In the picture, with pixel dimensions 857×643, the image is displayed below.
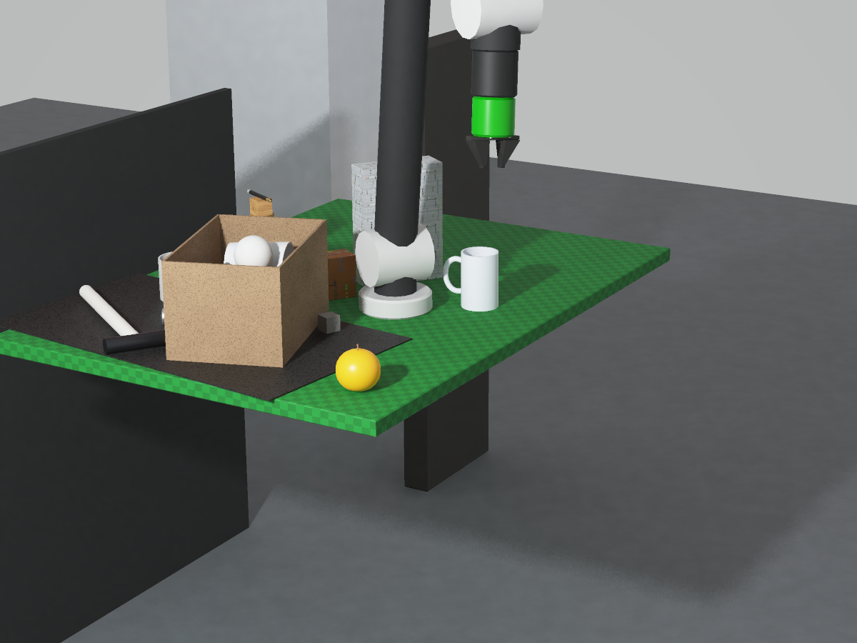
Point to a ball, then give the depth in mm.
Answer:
[253, 251], 3187 mm

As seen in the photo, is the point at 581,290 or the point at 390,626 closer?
the point at 581,290

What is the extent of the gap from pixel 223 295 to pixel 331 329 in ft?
0.835

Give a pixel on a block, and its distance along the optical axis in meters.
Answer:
(328,322), 3.244 meters

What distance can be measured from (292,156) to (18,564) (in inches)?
78.88

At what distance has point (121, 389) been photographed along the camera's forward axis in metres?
4.046

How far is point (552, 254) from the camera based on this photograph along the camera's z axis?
12.160 ft

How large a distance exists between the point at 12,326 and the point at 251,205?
0.511 m

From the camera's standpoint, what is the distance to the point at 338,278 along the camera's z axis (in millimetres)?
3427

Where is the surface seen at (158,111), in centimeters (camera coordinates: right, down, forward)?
(-57.4, -44.6, 400.6)

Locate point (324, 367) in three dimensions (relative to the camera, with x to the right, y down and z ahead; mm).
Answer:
(-170, 75, 3084)

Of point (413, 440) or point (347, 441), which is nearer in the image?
point (413, 440)

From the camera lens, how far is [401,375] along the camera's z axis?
3054mm

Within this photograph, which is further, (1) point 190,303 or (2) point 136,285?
(2) point 136,285

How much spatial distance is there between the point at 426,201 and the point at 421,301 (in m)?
0.253

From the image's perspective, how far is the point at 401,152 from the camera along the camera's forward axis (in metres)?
3.231

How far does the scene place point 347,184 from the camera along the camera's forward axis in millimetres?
5571

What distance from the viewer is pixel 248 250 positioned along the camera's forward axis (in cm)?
318.8

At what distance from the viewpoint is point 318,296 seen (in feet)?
10.773
